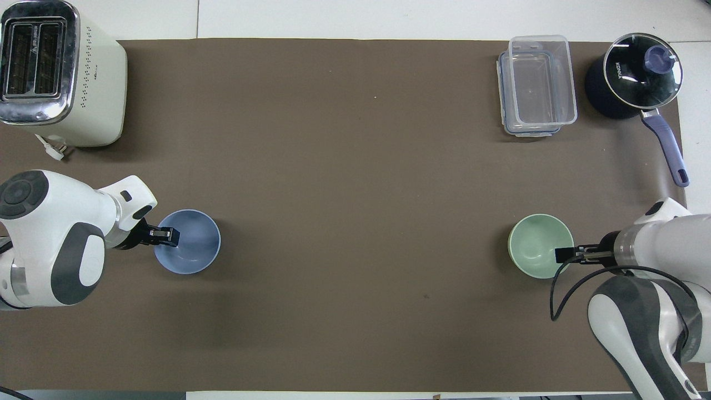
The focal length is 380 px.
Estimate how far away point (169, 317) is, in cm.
81.9
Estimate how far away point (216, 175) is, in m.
0.87
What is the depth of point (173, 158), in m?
0.87
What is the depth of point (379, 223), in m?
0.85
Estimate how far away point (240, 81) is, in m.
0.89
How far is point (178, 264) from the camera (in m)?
0.81
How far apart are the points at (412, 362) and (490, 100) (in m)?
0.61
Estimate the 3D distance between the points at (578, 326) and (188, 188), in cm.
90.8
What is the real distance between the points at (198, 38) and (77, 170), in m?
0.41
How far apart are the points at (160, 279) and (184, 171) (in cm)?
24.6
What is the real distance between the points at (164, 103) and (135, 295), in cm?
44.0
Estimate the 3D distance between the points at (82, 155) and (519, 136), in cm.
100.3
